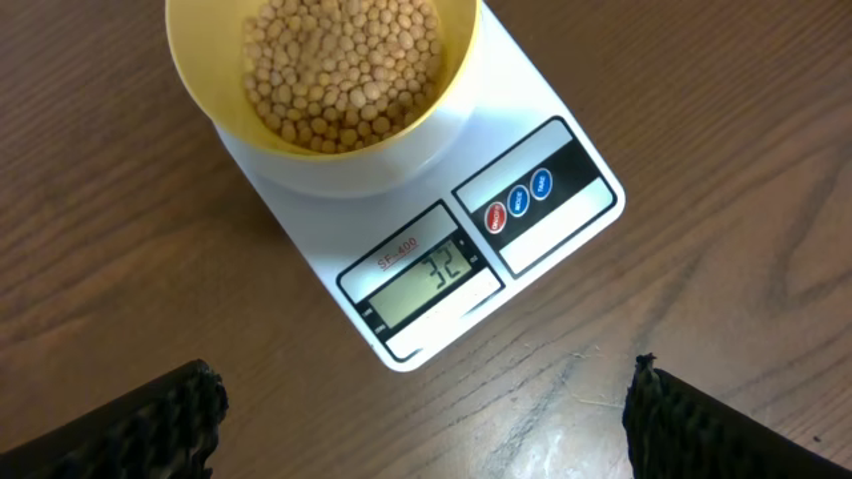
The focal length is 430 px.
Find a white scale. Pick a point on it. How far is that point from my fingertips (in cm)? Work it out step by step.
Where the fingertips would meet: at (424, 392), depth ≈ 9.5 cm
White scale: at (424, 253), depth ≈ 21.9 cm
Forward = object depth - fingertip depth = 21.9 - 9.5 = 12.4 cm
Right of the fingertips ≈ -0.1 cm
Down from the fingertips ≈ -2.7 cm
Straight-line distance = sqrt(forward^2 + right^2 + down^2) = sqrt(12.4^2 + (-0.1)^2 + (-2.7)^2) = 12.7 cm
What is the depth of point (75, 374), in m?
0.242
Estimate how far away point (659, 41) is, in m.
0.241
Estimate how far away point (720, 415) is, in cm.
7.2
